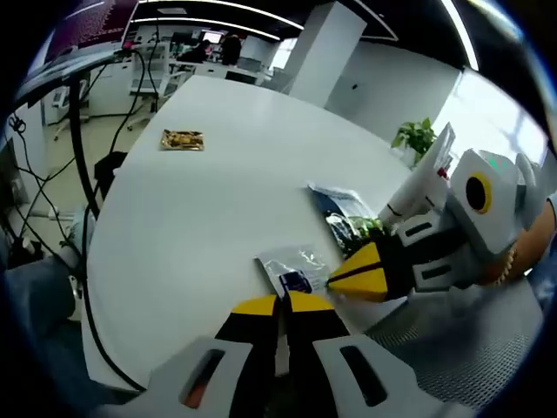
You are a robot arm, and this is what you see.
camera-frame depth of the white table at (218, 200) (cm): 17
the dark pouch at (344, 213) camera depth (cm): 23
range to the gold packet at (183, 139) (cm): 22
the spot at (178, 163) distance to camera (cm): 19
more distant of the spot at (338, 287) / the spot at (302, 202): spot at (302, 202)
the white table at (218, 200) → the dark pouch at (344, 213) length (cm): 15
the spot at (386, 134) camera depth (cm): 252
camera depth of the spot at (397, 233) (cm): 13
